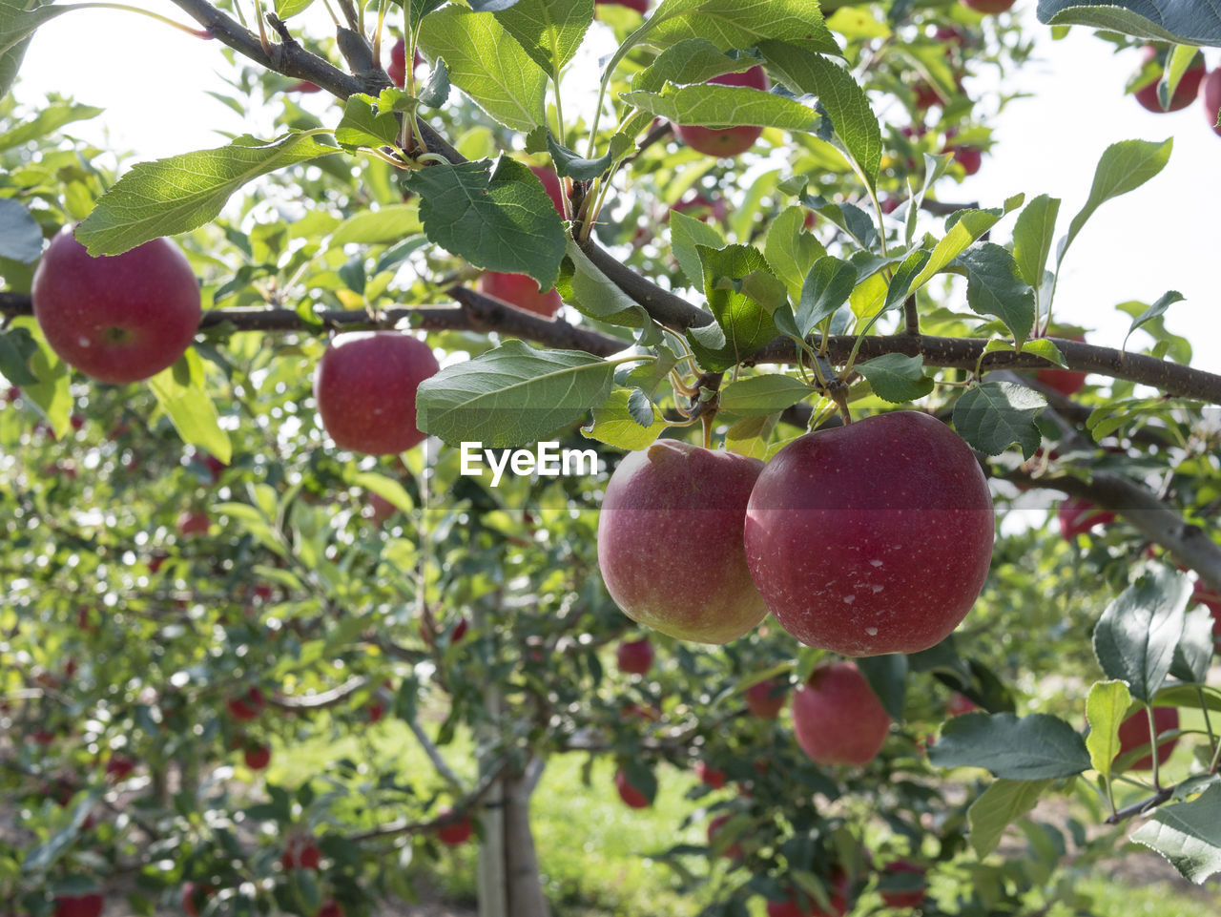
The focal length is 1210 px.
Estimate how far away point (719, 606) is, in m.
0.453
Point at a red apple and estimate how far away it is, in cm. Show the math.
Pixel: (871, 535)
Endpoints: (766, 601), (978, 464)
Apparent size = √((978 - 766)² + (601 - 464)²) = 252 px
Real size ≈ 8.4 cm
Distance = focal length · real size / apparent size = 1210 · 8.4 / 252 = 40.3 cm
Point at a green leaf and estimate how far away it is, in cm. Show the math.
Pixel: (186, 191)
Endpoints: (76, 235), (318, 136)
Apparent size = √((318 - 76)² + (235 - 136)²) = 261 px
Real size ≈ 8.6 cm
Distance = focal length · real size / apparent size = 1210 · 8.6 / 261 = 39.9 cm
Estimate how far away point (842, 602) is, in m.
0.403
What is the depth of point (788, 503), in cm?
40.1
